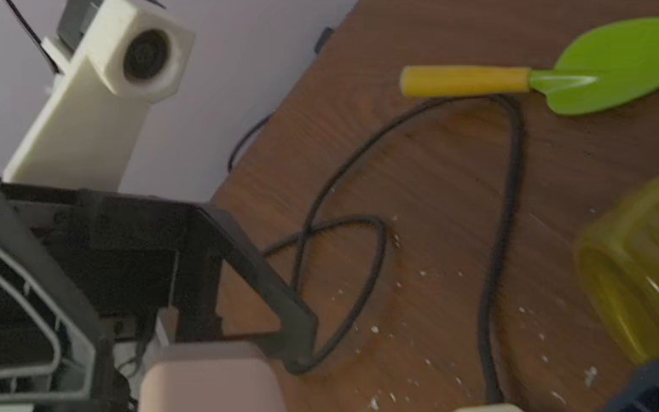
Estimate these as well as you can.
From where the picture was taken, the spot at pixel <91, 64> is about 8 in away.
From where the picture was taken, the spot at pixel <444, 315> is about 16 in away.
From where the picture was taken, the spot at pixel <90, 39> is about 8 in away.
